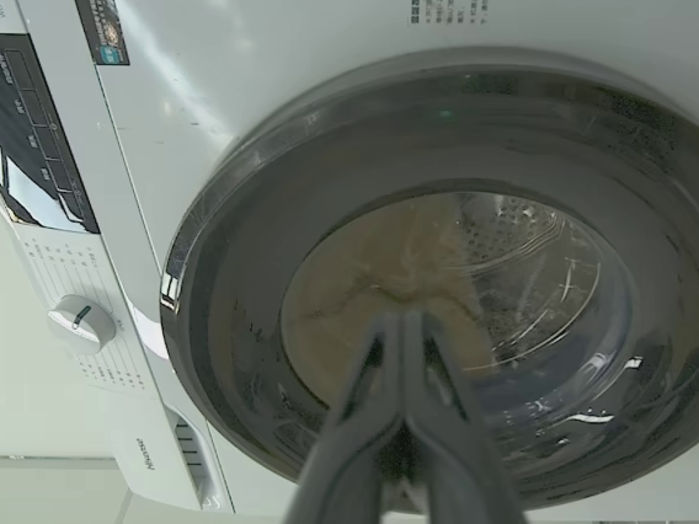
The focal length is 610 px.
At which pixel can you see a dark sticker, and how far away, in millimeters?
[99,7], 385 millimeters

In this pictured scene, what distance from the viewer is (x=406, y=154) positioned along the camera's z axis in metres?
0.378

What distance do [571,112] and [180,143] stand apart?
258 millimetres

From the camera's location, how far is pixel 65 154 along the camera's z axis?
45.1 cm

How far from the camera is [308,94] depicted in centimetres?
40.1

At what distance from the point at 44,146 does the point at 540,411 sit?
1.613ft

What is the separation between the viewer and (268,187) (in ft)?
1.291

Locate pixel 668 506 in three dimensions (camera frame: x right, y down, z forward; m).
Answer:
(0.363, 0.278, 0.650)

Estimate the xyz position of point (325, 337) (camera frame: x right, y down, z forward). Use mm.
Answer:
(-22, 69, 553)

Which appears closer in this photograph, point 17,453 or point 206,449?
point 206,449

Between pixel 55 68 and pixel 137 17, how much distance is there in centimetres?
7.0

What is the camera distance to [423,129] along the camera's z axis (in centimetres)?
36.1

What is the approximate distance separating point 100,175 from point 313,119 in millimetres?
184

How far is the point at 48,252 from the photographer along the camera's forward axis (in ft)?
1.697

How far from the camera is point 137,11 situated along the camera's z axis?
0.384 m

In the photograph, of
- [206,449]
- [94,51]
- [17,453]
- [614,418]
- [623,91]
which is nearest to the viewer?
[623,91]

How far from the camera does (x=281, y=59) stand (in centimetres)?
39.2

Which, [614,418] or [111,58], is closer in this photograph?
[111,58]
